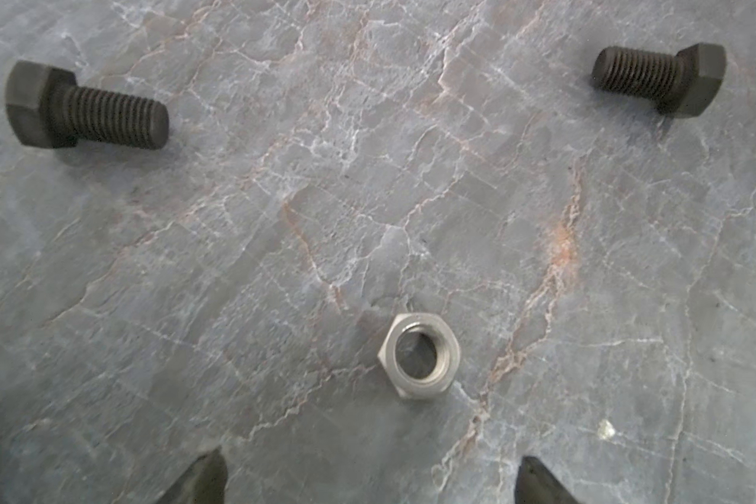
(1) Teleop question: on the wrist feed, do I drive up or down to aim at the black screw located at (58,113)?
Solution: Up
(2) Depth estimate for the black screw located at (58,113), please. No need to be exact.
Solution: 12 cm
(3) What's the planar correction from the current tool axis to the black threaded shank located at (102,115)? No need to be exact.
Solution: Left by 8 cm and up by 7 cm
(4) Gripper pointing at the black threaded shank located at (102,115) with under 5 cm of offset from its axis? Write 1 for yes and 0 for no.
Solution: 0
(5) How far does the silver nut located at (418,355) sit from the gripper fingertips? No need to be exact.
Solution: 4 cm
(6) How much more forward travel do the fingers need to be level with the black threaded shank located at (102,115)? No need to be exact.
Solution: 7 cm
